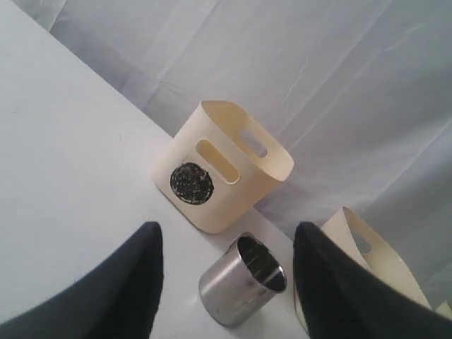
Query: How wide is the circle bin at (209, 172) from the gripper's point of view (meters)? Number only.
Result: 0.154
